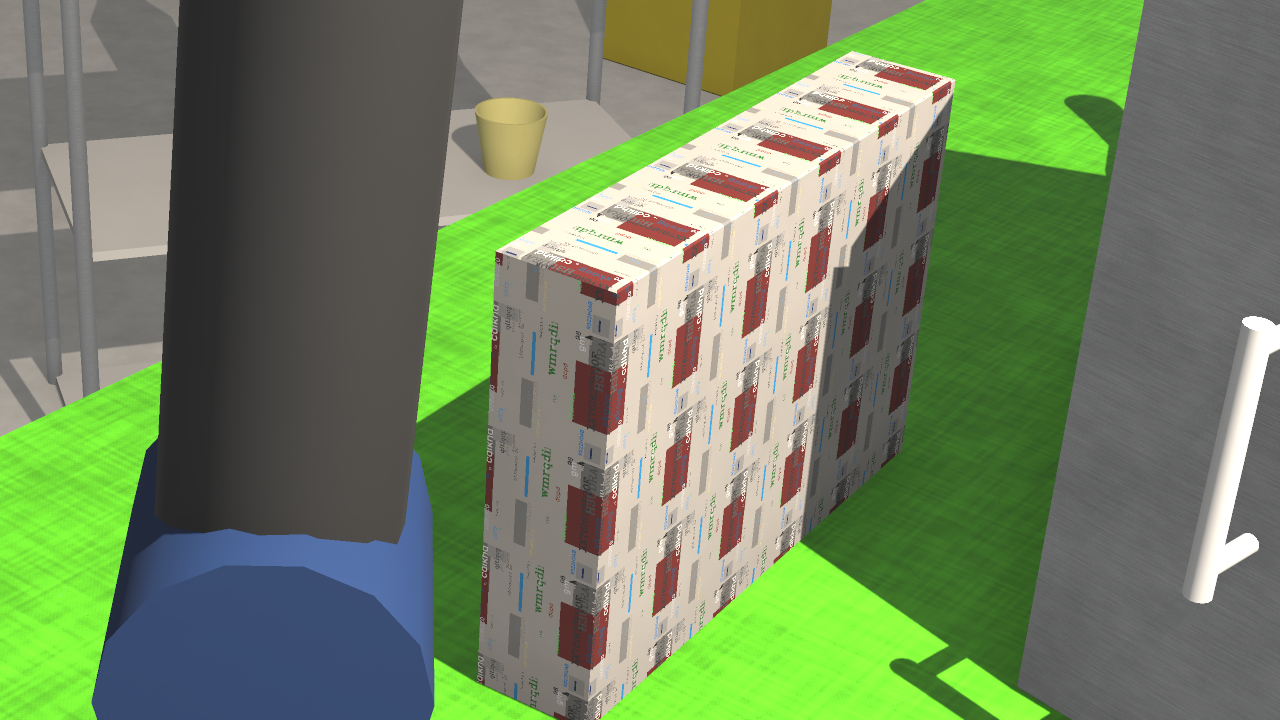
**Which is farther from the spot the photo was taken from, point (213, 686) or point (65, 682)? Answer in a sentence.**
Point (65, 682) is further away.

**camera to the box near (700, 376) distance pls
No need to be exact. Tell me briefly.**
Somewhere near 34 inches.

**What's the straight distance from the box near (700, 376) over to point (817, 300)? No need to be exact. Answer in a sentence.**
I get 4 inches.

**How far is point (1114, 659) from where the picture was taken? No need to be exact. Tell me briefly.**
Around 34 inches.

**how much deeper in the frame is point (1022, 342) than point (898, 307)
No need to be exact. Tell me briefly.**
Something like 7 inches.

